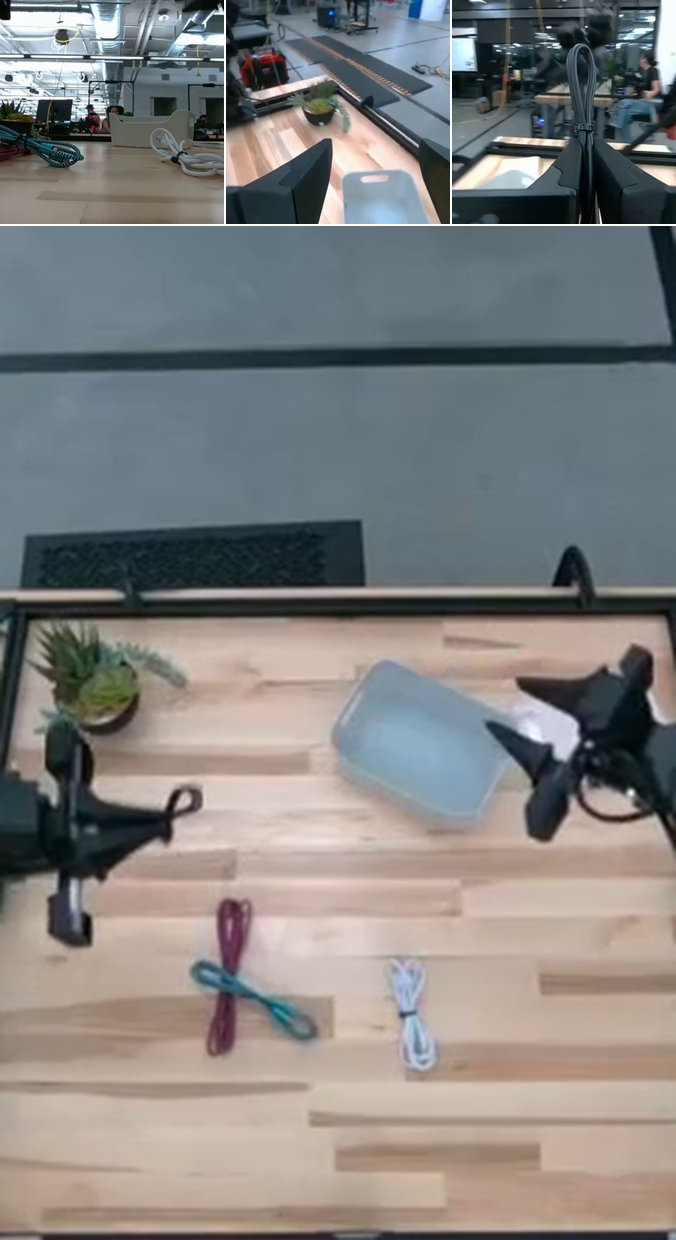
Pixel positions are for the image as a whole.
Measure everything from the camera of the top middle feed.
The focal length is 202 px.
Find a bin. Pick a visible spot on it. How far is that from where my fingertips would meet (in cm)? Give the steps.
Where the fingertips would meet: pixel (377, 147), depth ~ 10.9 cm
Bin: pixel (383, 196), depth ~ 42.2 cm
Ahead = object depth - fingertip depth = 42.2 - 10.9 = 31.3 cm
Right of the fingertips ~ 4.3 cm
Down from the fingertips ~ 15.7 cm
Straight-line distance = sqrt(ahead**2 + right**2 + down**2) = sqrt(31.3**2 + 4.3**2 + 15.7**2) = 35.3 cm
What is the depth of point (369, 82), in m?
2.802
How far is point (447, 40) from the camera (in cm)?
459.8
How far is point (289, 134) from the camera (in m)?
0.597
